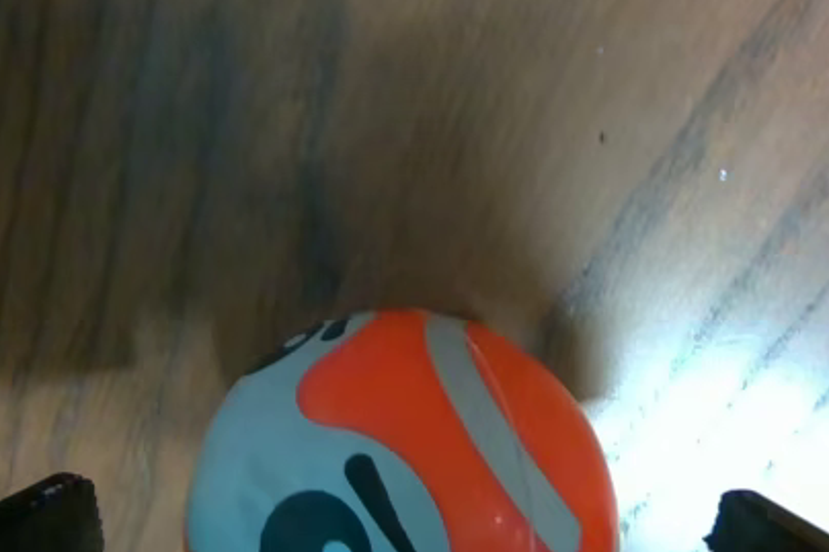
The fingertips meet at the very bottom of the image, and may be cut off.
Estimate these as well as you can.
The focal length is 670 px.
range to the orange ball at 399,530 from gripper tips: 2.9 centimeters
